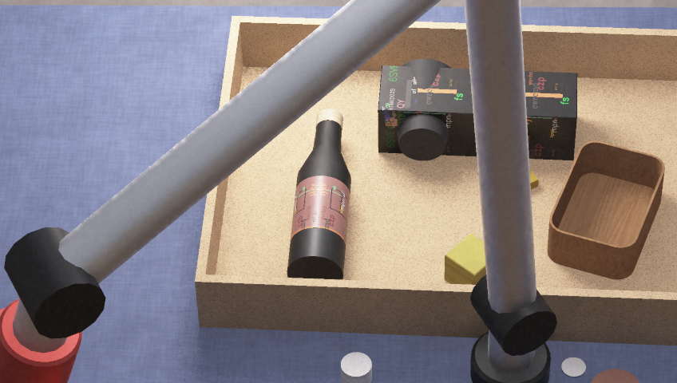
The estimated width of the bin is 0.10 metres.
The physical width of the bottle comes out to 0.06 metres.
